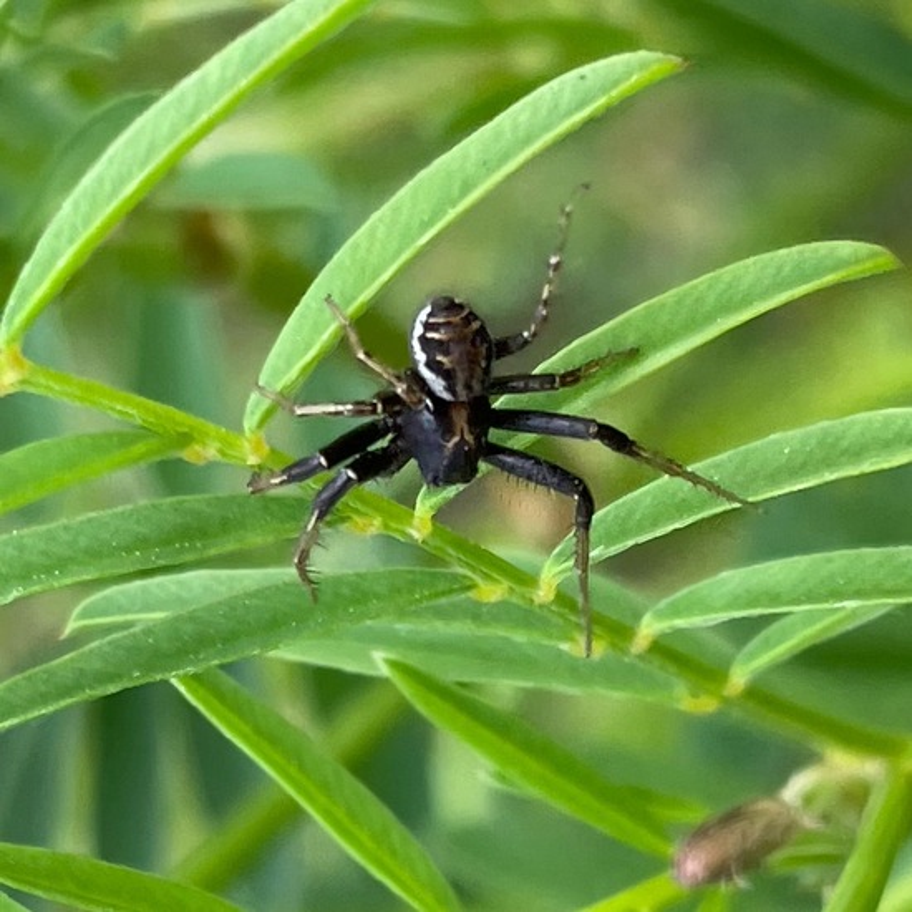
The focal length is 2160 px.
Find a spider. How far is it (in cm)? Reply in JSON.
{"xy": [461, 423], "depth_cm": 6.1}
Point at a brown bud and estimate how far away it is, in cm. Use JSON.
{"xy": [735, 841], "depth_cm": 5.5}
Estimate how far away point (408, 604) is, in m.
0.050
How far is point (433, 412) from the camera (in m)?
0.063
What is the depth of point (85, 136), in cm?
6.3
